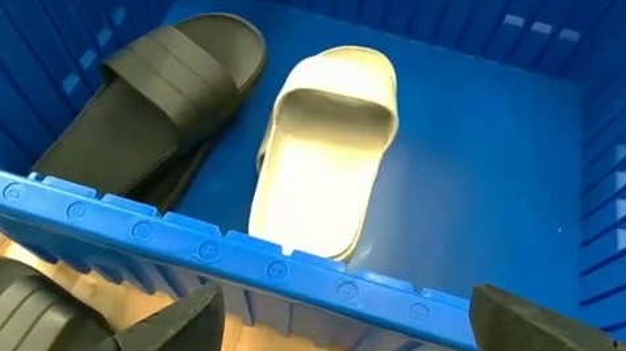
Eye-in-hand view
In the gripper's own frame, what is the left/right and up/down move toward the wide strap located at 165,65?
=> It's 13.0 cm to the left and 6.5 cm up in the gripper's frame.
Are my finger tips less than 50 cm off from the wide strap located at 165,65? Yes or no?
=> Yes.
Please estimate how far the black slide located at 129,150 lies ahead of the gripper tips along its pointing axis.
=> The black slide located at 129,150: 23.0 cm.
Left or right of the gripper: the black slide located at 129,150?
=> For the black slide located at 129,150, it's left.
